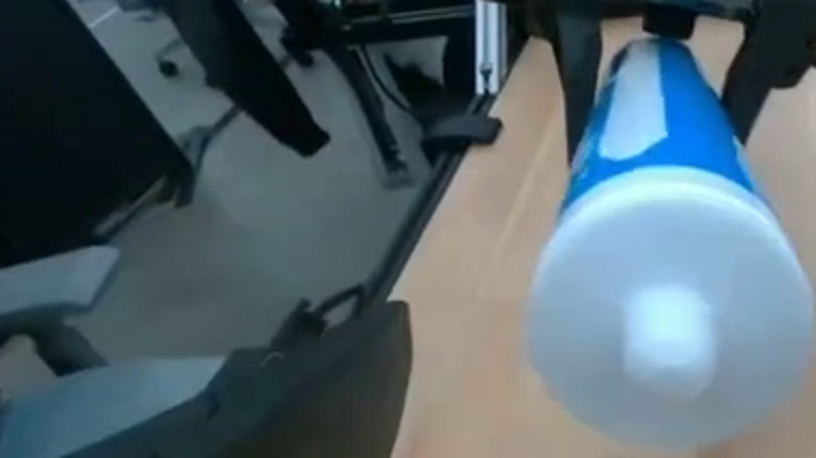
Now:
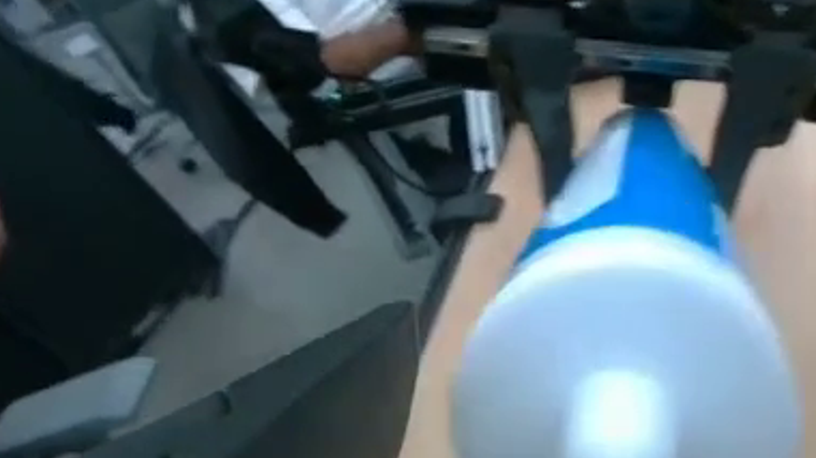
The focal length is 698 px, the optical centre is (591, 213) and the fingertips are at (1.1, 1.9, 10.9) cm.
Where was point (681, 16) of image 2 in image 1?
out of view
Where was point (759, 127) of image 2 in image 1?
[775, 70]
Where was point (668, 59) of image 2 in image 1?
out of view
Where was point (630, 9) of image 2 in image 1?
out of view
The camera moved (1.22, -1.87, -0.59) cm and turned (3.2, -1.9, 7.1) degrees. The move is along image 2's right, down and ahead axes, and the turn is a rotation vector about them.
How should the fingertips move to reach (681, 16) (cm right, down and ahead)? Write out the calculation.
Match in image 1: out of view, so can't triangulate
Estimated depth: about 24.7 cm
Right of the camera = (x - centre x) * depth / focal length = (681 - 591) * 24.7 / 698 = 3.2 cm
Down from the camera = (y - centre y) * depth / focal length = (16 - 213) * 24.7 / 698 = -7.0 cm
Offset = (right, down, depth) - fingertips = (3.2, -7.0, 24.7) - (1.1, 1.9, 10.9) = (2.1, -8.9, 13.8) cm
Would closing now pinch that exact spot? no
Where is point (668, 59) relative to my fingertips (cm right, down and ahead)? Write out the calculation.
Match in image 1: out of view, so can't triangulate
Estimated depth: about 25.1 cm
Right of the camera = (x - centre x) * depth / focal length = (668 - 591) * 25.1 / 698 = 2.8 cm
Down from the camera = (y - centre y) * depth / focal length = (59 - 213) * 25.1 / 698 = -5.5 cm
Offset = (right, down, depth) - fingertips = (2.8, -5.5, 25.1) - (1.1, 1.9, 10.9) = (1.7, -7.4, 14.2) cm
Would closing now pinch that exact spot? no
